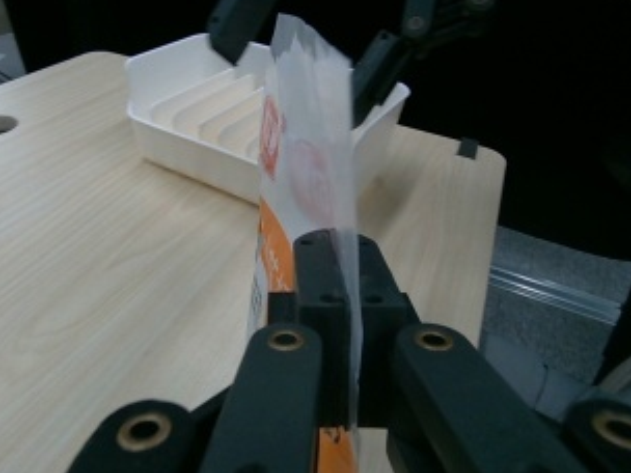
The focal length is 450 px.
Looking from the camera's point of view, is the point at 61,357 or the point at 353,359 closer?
the point at 353,359

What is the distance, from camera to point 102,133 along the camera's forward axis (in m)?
0.472

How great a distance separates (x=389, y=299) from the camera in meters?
0.083

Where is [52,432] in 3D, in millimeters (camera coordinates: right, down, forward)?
(-140, 105, 232)

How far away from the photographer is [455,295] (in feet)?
1.130

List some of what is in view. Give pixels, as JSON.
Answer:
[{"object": "thin pouch", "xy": [312, 156]}]

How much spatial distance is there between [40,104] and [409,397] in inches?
23.00

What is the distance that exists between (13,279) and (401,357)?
12.97 inches

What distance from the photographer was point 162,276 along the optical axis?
32.5 centimetres

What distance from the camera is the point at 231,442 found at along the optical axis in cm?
5.1

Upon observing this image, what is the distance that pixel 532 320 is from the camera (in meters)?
1.099

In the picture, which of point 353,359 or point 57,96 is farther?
point 57,96

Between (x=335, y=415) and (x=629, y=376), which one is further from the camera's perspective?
(x=629, y=376)

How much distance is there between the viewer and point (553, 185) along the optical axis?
3.490ft

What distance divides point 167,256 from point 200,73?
23.5 cm

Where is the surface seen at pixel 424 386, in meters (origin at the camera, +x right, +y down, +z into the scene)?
(0.015, 0.020, 0.062)

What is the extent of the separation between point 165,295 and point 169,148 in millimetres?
151

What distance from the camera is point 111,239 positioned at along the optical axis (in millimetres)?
349
